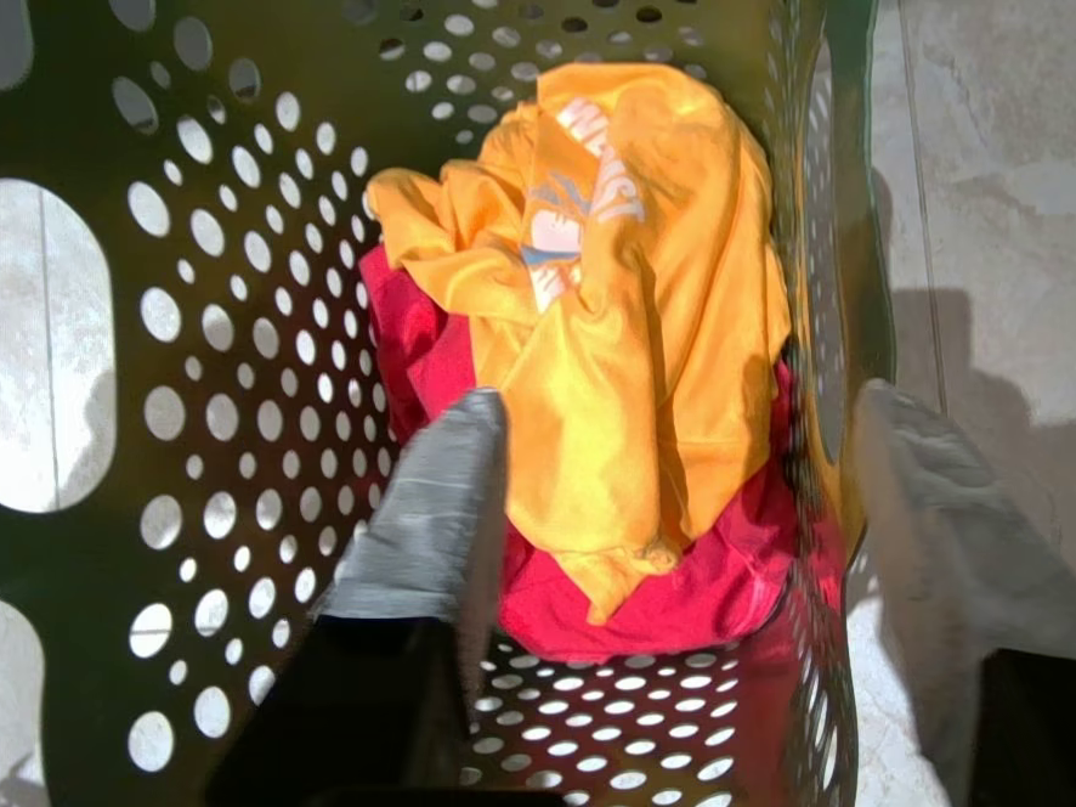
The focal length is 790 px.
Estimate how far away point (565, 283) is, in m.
0.366
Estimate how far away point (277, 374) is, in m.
0.342
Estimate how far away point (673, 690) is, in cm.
42.7
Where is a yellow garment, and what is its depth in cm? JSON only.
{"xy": [621, 305], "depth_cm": 35.3}
